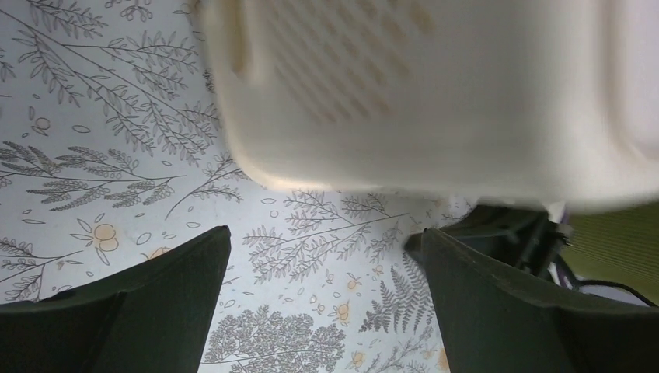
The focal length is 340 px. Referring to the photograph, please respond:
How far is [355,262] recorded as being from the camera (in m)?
0.309

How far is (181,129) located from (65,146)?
0.061 metres

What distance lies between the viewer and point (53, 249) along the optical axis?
186 mm

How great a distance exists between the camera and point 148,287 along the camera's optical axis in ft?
0.270

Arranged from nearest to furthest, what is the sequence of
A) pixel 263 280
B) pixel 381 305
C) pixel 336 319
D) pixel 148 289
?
pixel 148 289
pixel 263 280
pixel 336 319
pixel 381 305

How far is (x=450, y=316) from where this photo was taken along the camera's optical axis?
11.4 centimetres

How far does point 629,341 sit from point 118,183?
0.229 metres

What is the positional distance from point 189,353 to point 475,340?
88 mm

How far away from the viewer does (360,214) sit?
0.996 ft

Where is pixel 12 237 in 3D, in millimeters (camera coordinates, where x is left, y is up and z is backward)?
(169, -25, -176)

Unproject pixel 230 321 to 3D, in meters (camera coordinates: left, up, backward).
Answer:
(0.076, -0.099, -0.250)

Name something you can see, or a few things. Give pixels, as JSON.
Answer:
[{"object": "container", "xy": [435, 93]}]

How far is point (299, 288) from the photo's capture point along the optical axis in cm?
27.9

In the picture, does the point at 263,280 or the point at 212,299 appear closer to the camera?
the point at 212,299

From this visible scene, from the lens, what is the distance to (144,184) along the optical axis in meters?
0.206

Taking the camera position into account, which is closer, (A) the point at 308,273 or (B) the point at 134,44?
(B) the point at 134,44

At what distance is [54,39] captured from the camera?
0.173m

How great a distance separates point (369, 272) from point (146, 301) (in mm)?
258
